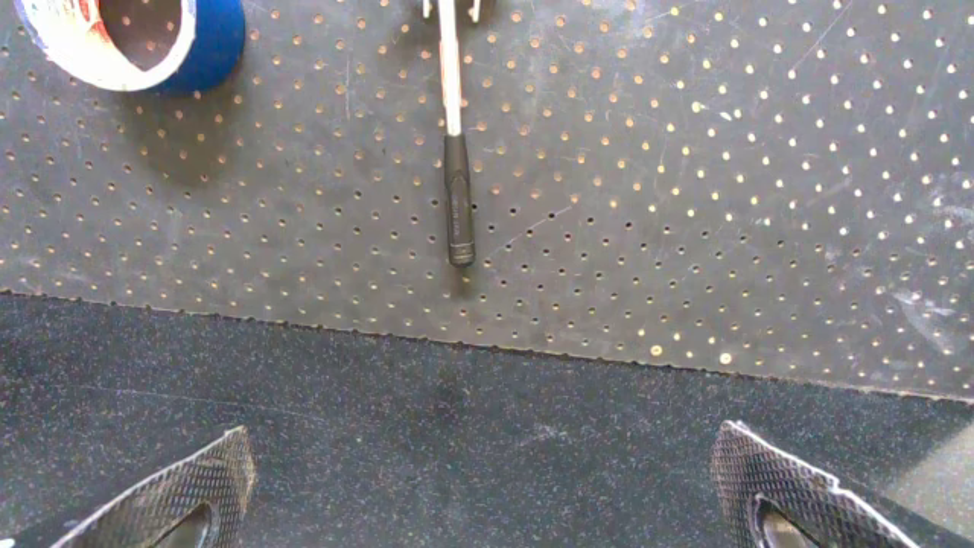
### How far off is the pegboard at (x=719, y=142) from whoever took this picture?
approximately 13 inches

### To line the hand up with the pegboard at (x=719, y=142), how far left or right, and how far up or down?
6 inches right, then 0 inches up

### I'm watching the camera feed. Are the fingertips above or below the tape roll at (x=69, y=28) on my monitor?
below

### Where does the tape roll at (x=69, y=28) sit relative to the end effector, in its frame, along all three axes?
10 inches left, then 3 inches up, then 10 inches forward

